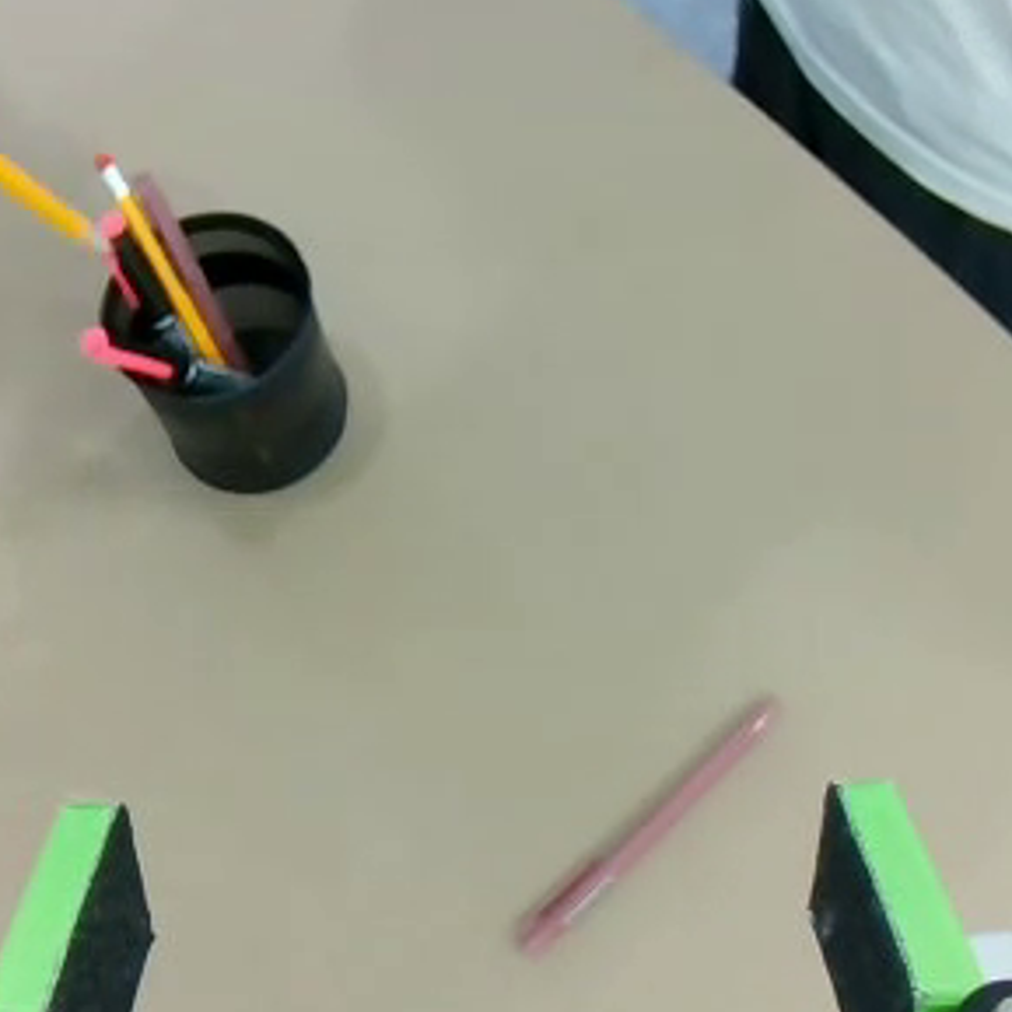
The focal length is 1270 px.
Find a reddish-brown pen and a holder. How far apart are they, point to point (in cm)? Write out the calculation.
Reddish-brown pen: pixel (653, 821), depth ≈ 48.1 cm
Holder: pixel (253, 400), depth ≈ 47.6 cm
Gap across the image ≈ 22.4 cm
Depth gap = 48.1 − 47.6 = 0.5 cm
Straight-line distance = √(gap across the image² + depth gap²) = √(22.4² + 0.5²) = 22.4 cm
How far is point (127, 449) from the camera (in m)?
0.561
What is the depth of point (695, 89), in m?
0.615
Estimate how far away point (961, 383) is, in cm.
54.6
